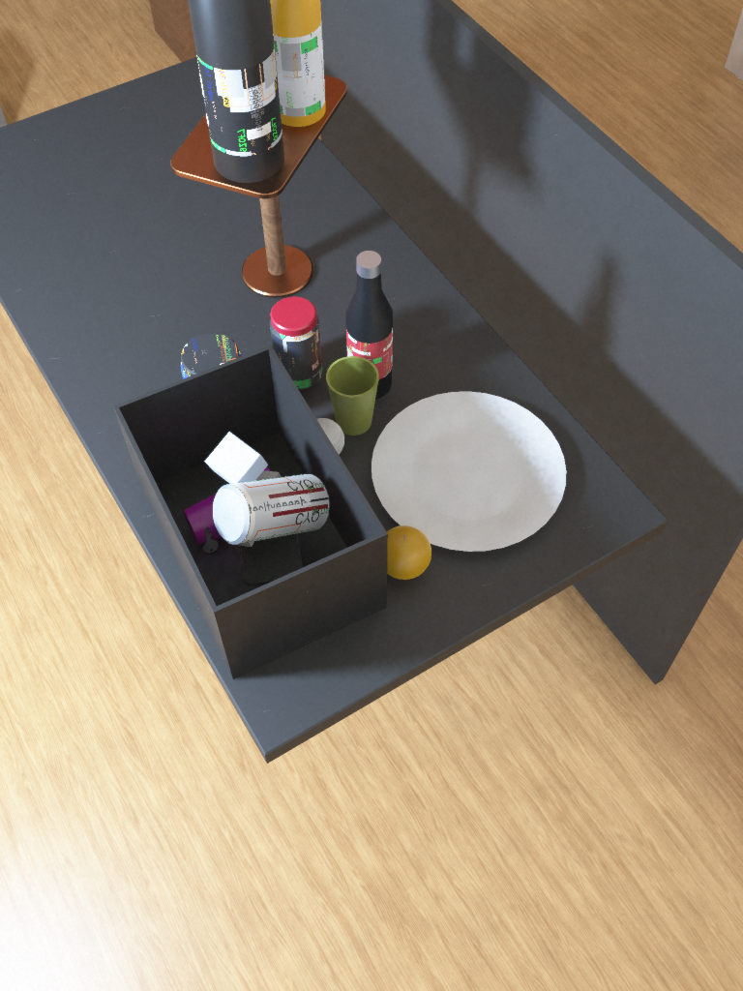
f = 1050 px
- Give me the range from the camera to the can @ [270, 508]. (in metres)
- That's 1.14 m.
- How long would a straight line from the key @ [210, 543] to the can @ [270, 508] be in metres?
- The distance is about 0.14 m.
- Please verify whether the lens is less than 0.9 m from the block @ [236, 461]. Yes or no?
- No
- From the camera's point of view, is the surface at [56, 447] more than 3.8 m away? Yes or no?
- No
- camera-to-surface at [663, 824] minus camera-to-key @ [210, 543] in metres?
- About 0.58 m.
- Along the viewing direction, how far away is the surface at [265, 488] in metres?
- Its depth is about 1.15 m.
- What's the distance between the plate @ [468, 470] and the surface at [352, 461] in metres?
- They're about 0.15 m apart.
- Estimate the true distance between the surface at [285, 73] and the block @ [236, 461]. (in metres)
- Straight line: 0.48 m.
